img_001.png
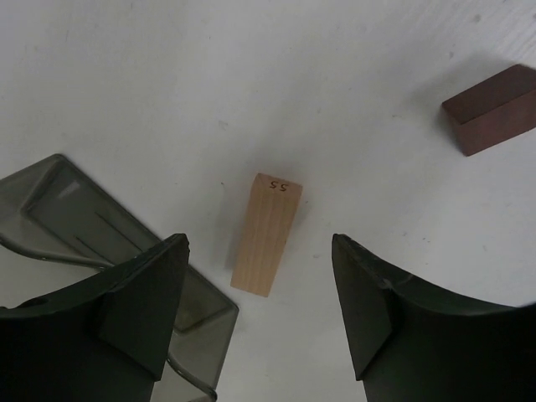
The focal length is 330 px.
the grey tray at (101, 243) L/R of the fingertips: left
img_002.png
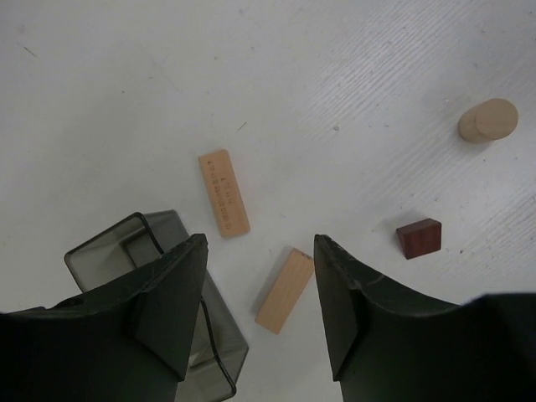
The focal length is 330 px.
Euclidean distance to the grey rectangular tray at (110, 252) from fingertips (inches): 8
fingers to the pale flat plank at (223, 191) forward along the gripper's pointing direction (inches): 4
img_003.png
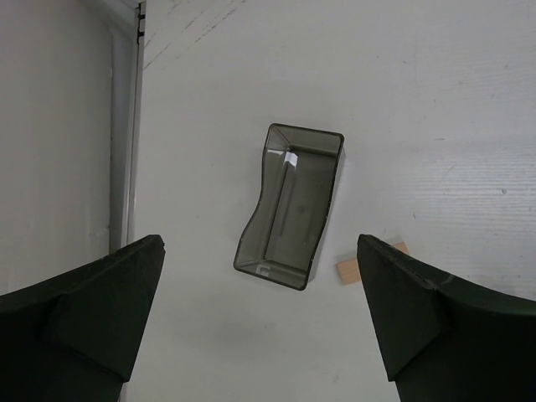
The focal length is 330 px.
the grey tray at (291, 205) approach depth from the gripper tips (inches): 7
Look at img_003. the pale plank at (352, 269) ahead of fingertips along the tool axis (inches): 3
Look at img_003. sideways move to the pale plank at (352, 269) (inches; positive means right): +4
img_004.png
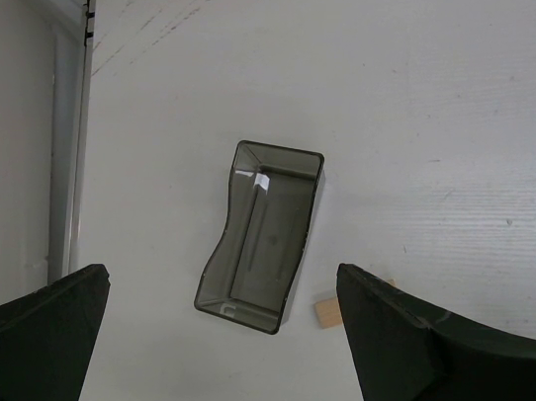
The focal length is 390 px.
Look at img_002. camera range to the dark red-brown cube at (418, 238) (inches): 10
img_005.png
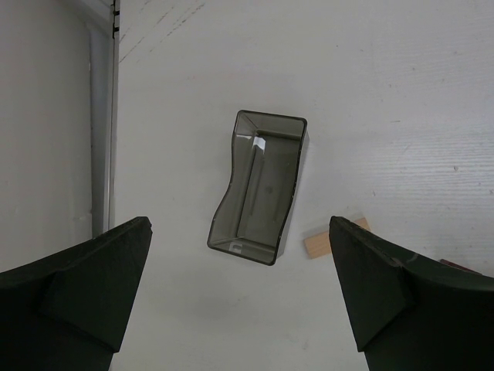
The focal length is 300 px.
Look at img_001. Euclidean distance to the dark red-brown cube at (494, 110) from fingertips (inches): 4
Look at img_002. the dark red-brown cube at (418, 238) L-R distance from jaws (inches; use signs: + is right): +5
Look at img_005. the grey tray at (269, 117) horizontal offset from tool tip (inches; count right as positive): +1
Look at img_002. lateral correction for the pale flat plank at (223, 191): left
